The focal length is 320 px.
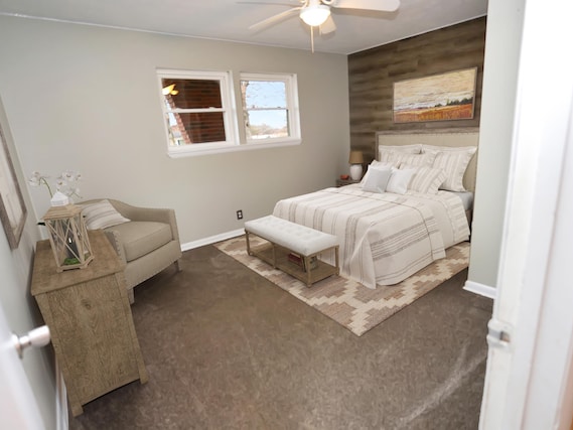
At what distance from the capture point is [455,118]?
3.83m

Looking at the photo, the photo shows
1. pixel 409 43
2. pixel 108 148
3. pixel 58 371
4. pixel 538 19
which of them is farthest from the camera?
pixel 409 43

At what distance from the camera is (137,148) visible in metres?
3.47

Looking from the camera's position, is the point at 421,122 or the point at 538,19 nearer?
the point at 538,19

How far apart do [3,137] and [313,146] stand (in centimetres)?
352

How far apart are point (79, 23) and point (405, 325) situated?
12.3 ft

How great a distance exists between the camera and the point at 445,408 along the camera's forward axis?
155 centimetres

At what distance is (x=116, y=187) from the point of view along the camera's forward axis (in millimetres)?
3395

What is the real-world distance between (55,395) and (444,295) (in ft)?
8.42

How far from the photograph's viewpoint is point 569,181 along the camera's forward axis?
0.45 m

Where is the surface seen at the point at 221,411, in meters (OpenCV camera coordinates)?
(-0.33, 1.00, 1.66)

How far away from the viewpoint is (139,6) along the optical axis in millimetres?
2689

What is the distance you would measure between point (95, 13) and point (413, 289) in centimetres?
352

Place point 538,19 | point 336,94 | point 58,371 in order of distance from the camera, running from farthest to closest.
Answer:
1. point 336,94
2. point 58,371
3. point 538,19

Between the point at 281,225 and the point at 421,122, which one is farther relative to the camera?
the point at 421,122

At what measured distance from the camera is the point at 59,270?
169cm

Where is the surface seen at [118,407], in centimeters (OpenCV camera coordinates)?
(-88, 101, 174)

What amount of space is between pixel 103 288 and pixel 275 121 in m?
3.44

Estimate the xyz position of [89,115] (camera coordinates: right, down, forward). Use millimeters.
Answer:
(-1877, -951, 3168)

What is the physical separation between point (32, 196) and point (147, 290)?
1.32 m

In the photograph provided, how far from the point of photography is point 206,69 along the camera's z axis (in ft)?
12.4

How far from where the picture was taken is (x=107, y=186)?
132 inches

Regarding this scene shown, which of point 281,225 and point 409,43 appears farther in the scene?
point 409,43
